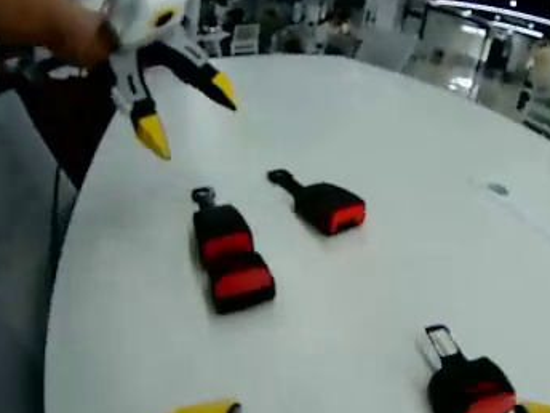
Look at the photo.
Q1. Is it the spot at pixel (298, 252) or the spot at pixel (496, 69) that's farther from the camera?
A1. the spot at pixel (496, 69)

Q2. Say the depth of the spot at pixel (418, 90). Give it in m. A rough figure will do.
A2. 1.12m

Q3. I'd like the distance from the camera to the spot at pixel (461, 293). Give it in m. A rough figure will do.
A3. 0.26m

